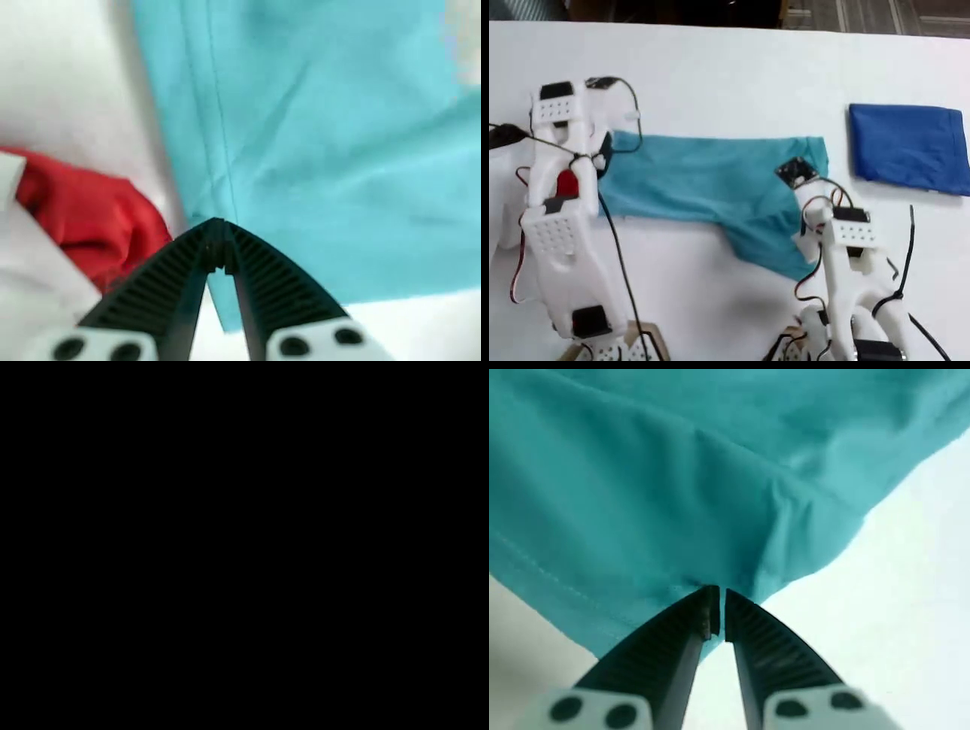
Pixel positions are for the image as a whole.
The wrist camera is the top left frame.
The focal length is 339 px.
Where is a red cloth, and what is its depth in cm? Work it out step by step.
Position in the image: (90, 218)
Edges: (44, 230), (105, 175)
Size in pixels = sqrt((105 - 44)**2 + (230 - 175)**2) = 82 px
Real size ~ 3.1 cm
Distance = focal length * real size / size in pixels = 339 * 3.1 / 82 = 12.8 cm
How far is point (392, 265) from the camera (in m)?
0.174
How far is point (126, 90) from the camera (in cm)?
11.8
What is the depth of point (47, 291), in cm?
12.5
